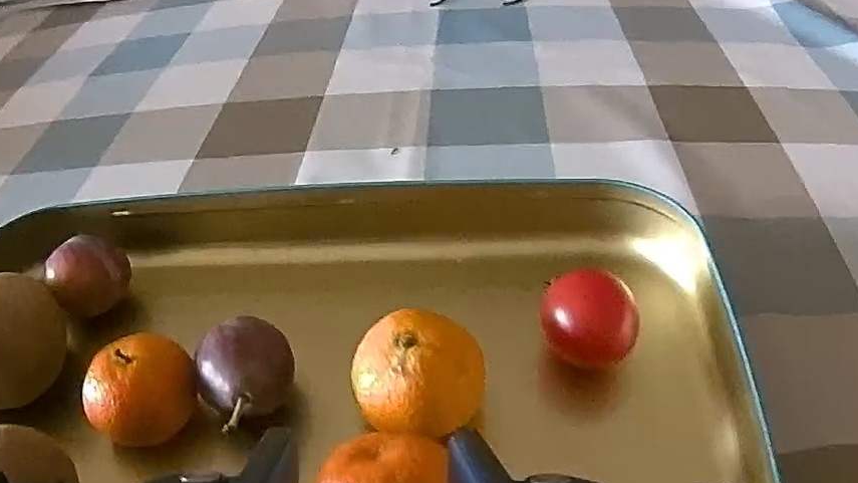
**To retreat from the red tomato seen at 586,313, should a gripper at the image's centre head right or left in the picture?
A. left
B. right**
A

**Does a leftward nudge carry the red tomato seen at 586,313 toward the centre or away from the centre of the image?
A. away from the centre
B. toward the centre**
B

